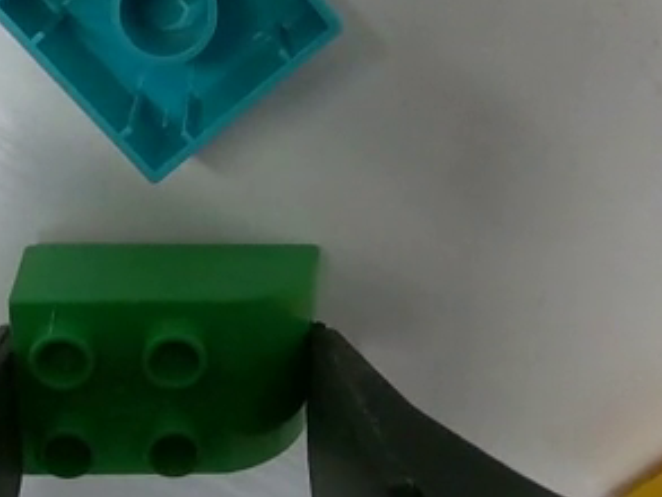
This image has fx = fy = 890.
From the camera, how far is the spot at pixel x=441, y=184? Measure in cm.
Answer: approximately 14.4 cm
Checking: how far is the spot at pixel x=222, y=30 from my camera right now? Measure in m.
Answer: approximately 0.111 m
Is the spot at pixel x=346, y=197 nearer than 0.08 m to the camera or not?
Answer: no
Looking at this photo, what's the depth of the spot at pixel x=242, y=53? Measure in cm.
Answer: approximately 11.1 cm
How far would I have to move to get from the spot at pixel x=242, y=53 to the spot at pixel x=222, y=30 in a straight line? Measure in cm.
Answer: approximately 0.4 cm
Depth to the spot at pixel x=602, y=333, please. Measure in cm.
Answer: approximately 15.9 cm
